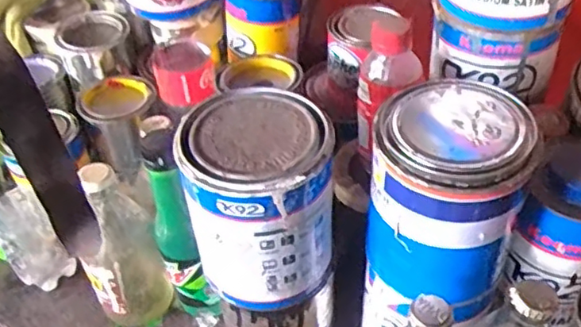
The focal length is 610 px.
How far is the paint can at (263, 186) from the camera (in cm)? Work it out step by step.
Endpoints: (252, 88), (252, 311)
Actual size ≈ 16.1 cm
Size in pixels = 311 - 88 = 223 px
Depth = focal length × actual size / size in pixels = 610 × 16.1 / 223 = 44.0 cm
